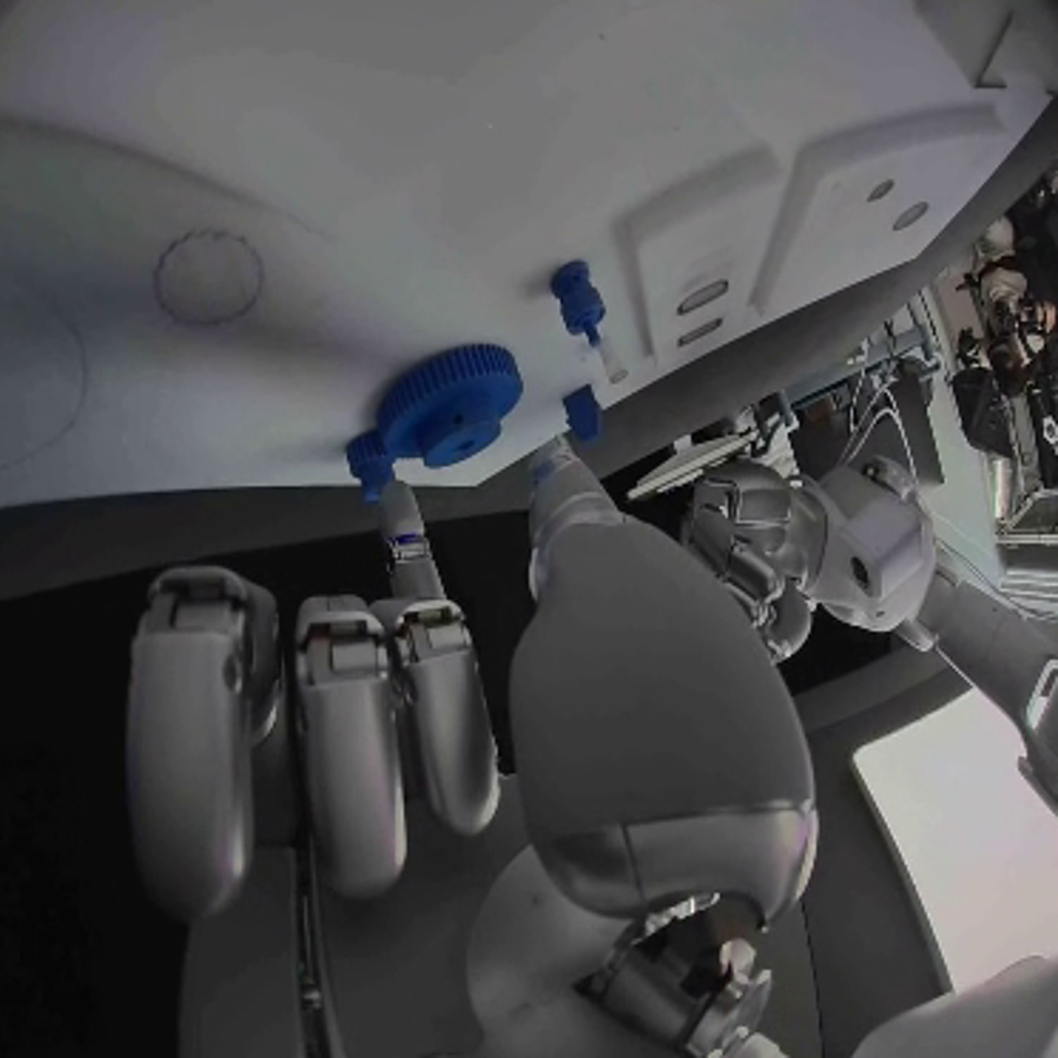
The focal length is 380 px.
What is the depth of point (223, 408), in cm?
9.4
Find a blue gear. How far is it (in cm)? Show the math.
Pixel: (450, 405)
Endpoints: (381, 442), (518, 374)
Span in pixels = sqrt((518 - 381)**2 + (442 - 374)**2) = 153 px
Physical span ~ 5.7 cm
Depth = focal length * physical span / span in pixels = 380 * 5.7 / 153 = 14.2 cm
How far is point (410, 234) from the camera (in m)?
0.073
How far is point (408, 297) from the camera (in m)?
0.093
